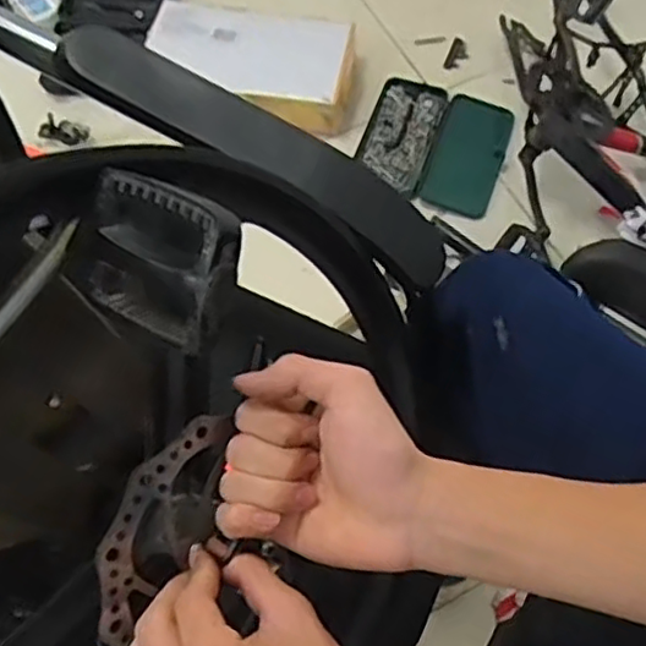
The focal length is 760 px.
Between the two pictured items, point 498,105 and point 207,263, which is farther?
point 498,105

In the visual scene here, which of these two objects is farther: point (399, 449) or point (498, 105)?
point (498, 105)

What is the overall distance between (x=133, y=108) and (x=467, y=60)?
1.091m

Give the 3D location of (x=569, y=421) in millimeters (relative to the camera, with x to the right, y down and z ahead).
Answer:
(186, 74, 553)

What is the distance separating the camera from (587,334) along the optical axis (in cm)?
55.2

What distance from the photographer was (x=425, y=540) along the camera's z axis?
0.349 metres

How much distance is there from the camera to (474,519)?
34.5cm

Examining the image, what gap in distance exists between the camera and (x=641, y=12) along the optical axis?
149.1 centimetres

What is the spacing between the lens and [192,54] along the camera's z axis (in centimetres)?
139.0

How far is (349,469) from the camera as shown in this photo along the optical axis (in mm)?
350

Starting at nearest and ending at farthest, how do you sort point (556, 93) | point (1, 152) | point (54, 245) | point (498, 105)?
point (54, 245) → point (1, 152) → point (556, 93) → point (498, 105)

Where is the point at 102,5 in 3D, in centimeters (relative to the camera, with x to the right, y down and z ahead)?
(-40.9, -59.0, 154.1)

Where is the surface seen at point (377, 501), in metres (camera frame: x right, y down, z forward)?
(0.026, 0.084, 0.349)

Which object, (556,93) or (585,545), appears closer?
(585,545)

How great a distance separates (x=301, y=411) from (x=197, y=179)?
0.139m

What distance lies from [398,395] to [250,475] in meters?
0.241

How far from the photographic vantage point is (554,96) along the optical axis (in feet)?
3.828

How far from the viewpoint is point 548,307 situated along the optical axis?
56.3 centimetres

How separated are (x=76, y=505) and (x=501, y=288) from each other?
33.9 cm

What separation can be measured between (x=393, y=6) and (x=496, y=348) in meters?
1.155

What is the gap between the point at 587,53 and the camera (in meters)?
1.268

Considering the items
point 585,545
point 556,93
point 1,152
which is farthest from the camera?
point 556,93

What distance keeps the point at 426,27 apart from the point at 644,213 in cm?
62.1
